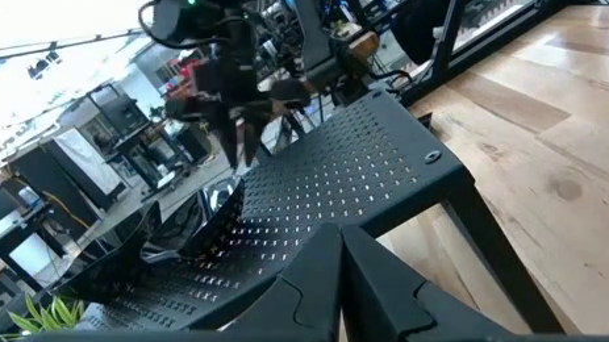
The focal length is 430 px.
For this image, determine the depth of point column 78, row 103. Use cm.
433.5 cm
For this image, determine the depth of point column 213, row 84. Use cm.
51.3 cm
For this image, determine the depth of point column 237, row 70. Use cm.
52.7 cm
For this image, determine the depth of point column 30, row 108. Use cm.
414.8 cm
For this image, determine the depth of point column 555, row 101. Use cm.
47.4 cm
For this image, determine the depth of point column 555, row 40. Use cm.
61.5 cm
